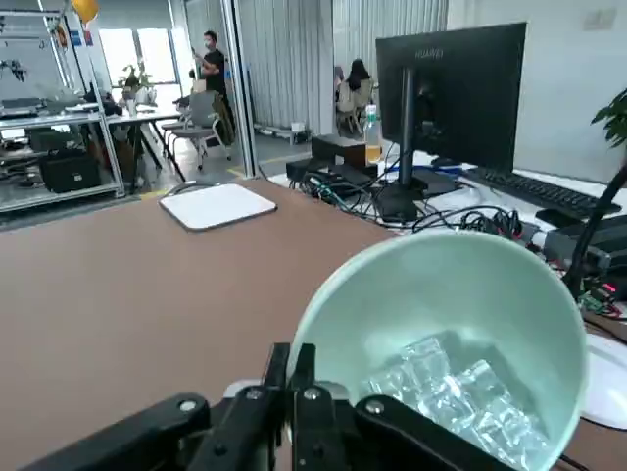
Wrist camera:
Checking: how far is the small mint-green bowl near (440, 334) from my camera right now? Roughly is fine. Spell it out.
seven inches
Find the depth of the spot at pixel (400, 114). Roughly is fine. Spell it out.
forty-five inches
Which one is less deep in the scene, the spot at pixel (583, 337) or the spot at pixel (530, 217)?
the spot at pixel (583, 337)
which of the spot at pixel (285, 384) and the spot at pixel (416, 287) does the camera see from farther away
the spot at pixel (416, 287)
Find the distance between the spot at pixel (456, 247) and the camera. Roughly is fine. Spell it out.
six inches
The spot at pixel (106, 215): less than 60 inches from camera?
yes
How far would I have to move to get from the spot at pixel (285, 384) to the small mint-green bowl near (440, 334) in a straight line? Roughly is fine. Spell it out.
four inches
